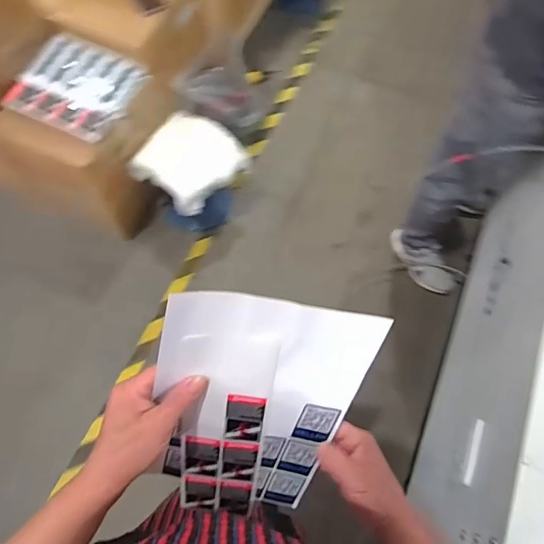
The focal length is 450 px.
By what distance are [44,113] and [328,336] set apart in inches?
48.13

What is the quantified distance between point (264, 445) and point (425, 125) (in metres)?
1.898

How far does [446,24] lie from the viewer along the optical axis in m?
2.059

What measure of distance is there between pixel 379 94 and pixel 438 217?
933 millimetres

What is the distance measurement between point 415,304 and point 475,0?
147.1 centimetres

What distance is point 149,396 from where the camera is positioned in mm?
370

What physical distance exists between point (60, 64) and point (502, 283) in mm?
1350

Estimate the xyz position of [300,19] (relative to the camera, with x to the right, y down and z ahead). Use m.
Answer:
(0.137, -1.200, 2.147)

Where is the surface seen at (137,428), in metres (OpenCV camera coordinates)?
(-0.107, 0.124, 0.358)

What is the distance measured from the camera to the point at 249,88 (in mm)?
1652

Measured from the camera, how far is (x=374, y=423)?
137.1cm

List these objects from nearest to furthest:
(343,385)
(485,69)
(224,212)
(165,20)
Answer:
1. (343,385)
2. (485,69)
3. (165,20)
4. (224,212)

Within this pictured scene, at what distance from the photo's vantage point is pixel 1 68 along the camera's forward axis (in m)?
1.248

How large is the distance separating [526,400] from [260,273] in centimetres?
120.7

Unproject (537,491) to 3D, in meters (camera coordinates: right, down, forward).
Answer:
(0.364, 0.302, 0.620)

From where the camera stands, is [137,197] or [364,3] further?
[364,3]

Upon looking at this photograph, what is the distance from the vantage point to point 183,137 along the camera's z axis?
1.400 m

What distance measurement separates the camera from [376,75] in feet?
6.978

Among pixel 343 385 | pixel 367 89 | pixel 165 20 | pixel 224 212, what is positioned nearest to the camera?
pixel 343 385

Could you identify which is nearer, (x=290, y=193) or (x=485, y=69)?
(x=485, y=69)

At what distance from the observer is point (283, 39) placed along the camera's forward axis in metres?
2.116

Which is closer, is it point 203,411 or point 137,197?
point 203,411

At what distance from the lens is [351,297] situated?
1.482 m
